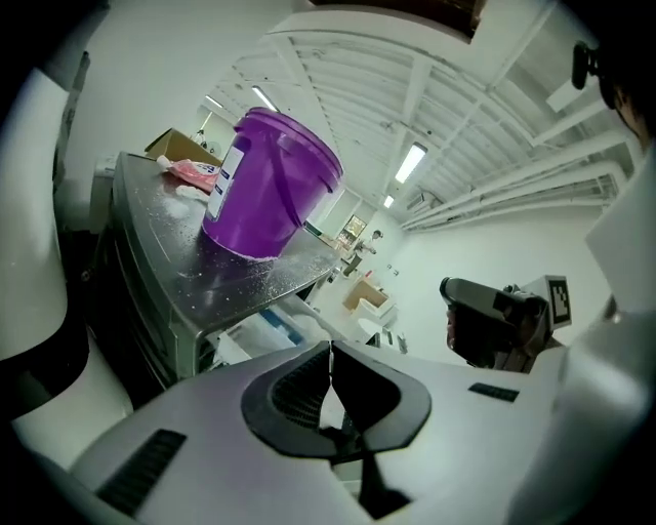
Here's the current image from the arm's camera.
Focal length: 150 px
Input: The spot at (381, 209): how much farther than the spot at (347, 348)?
Output: About 164.8 inches further away.
Input: The spot at (264, 242): how much farther than the spot at (277, 170)?
Output: About 1.9 inches further away.
Input: The spot at (343, 300): how much farther than the spot at (270, 189)?
Output: About 105.5 inches further away.
Input: How far does the camera sit from the spot at (394, 139)?
Output: I'd estimate 75.9 inches.
Input: Could you work out the distance between the spot at (381, 209) and the spot at (264, 242)?
Output: Best guess: 185.4 inches.
Input: Not the pixel distance, the real one: how far is the spot at (347, 348) from the spot at (343, 300)?
Output: It's about 111.1 inches.
Input: Straight-line distance, the spot at (394, 139) to the spot at (270, 189)?
Output: Just about 111.0 inches.
